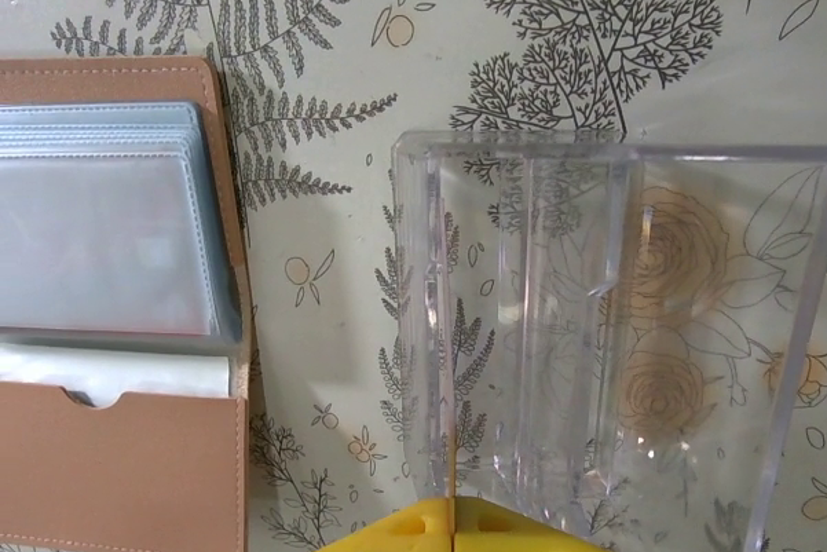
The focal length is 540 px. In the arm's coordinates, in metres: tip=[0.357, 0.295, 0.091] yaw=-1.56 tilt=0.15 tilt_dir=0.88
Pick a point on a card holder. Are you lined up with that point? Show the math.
Card holder: at (139, 478)
Going straight down, the gripper lands at: (474, 355)
Gap right in the picture ≈ -0.110 m
Gap up in the picture ≈ -0.044 m
Picture right, in the arm's axes = (cos(yaw), sin(yaw)) = (cos(-1.56), sin(-1.56)) = (0.011, -1.000)
Picture up, in the arm's axes = (-sin(yaw), cos(yaw)) = (1.000, 0.011)
Move = gap right × picture right + gap up × picture up = -0.110 × (0.011, -1.000) + (-0.044) × (1.000, 0.011) = (-0.045, 0.110) m
Goal = tip + move = (0.357, 0.295) + (-0.045, 0.110) = (0.312, 0.405) m
Distance to move = √((-0.045)² + 0.110²) = 0.119 m
Lined up (within 0.02 m)? 0.119 ≥ 0.02, so no
